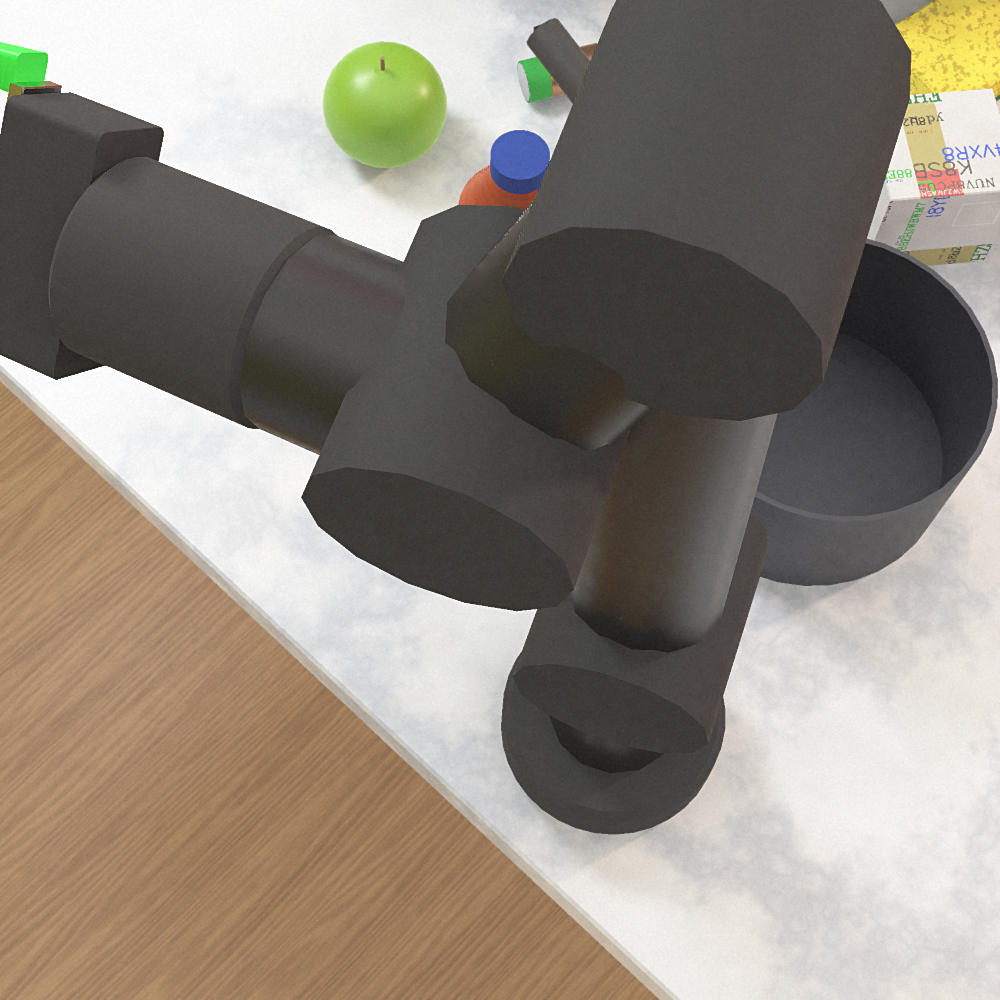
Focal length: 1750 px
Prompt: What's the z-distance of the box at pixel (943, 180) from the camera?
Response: 983 mm.

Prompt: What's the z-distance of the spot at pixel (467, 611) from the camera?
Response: 952 mm.

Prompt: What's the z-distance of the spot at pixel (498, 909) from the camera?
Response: 1658 mm.

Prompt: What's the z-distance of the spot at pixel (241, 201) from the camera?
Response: 561 mm.

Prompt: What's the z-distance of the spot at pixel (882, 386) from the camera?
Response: 1010 mm.

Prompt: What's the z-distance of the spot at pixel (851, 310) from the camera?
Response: 1000 mm.

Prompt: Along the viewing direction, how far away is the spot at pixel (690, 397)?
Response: 483 mm.

